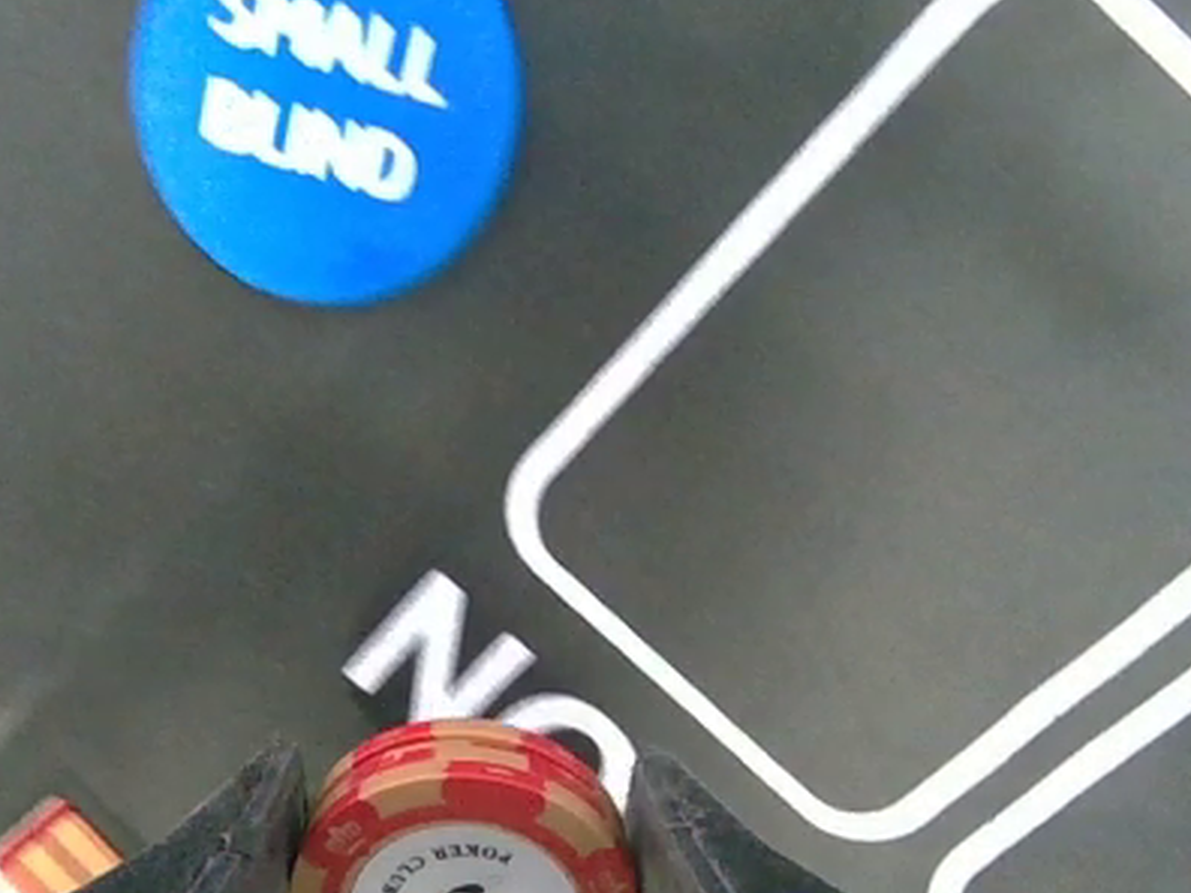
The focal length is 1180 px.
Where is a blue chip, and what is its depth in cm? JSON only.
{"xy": [329, 94], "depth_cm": 14.2}
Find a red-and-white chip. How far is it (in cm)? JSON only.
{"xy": [461, 879], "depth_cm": 13.3}
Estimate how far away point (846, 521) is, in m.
0.149
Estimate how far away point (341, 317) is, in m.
0.155
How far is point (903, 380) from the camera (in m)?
0.142
